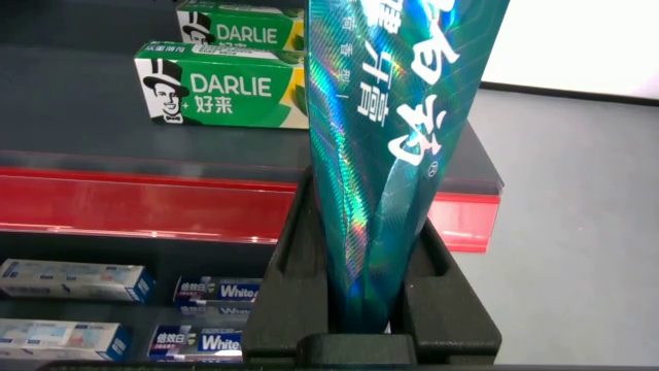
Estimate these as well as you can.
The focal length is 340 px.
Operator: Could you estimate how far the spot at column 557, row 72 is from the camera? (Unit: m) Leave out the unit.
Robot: 2.20
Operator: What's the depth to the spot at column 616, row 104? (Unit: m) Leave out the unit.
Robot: 2.16
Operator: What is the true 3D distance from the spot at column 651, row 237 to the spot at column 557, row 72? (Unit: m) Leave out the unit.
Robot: 1.20
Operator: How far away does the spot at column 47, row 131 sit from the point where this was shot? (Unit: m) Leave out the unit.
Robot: 0.23
